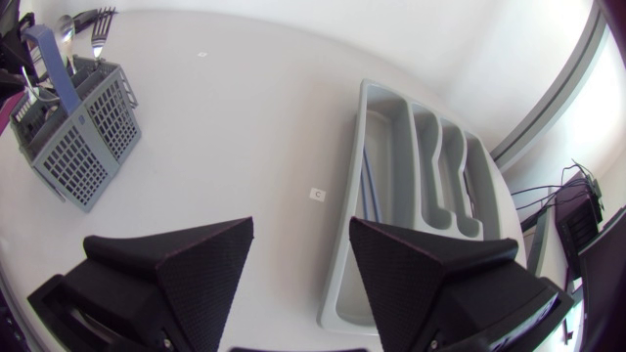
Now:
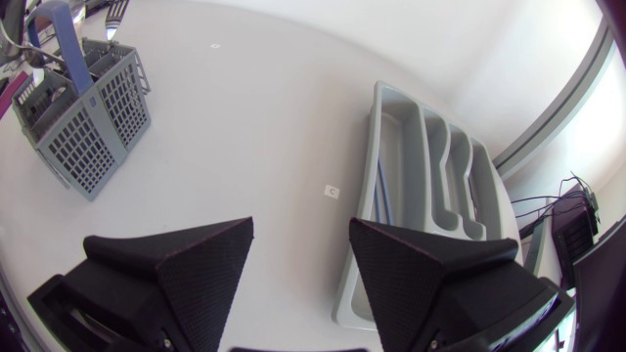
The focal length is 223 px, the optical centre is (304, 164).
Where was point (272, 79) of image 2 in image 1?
[258, 84]
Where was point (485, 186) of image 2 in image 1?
[482, 179]
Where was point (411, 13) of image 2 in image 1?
[398, 8]
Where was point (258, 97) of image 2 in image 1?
[244, 103]
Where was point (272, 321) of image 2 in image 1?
[259, 324]
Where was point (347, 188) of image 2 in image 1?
[334, 190]
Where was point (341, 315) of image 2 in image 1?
[326, 319]
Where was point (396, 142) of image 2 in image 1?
[386, 140]
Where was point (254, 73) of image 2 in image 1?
[240, 80]
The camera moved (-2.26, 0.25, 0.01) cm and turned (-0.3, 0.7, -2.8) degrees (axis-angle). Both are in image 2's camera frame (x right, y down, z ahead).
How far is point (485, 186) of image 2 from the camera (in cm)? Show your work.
Match in image 1: (482, 179)
Lens distortion: too large to triangulate
Estimated depth ~ 32.2 cm
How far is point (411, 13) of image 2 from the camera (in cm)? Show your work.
Match in image 1: (398, 8)
Lens distortion: too large to triangulate
Estimated depth ~ 44.4 cm
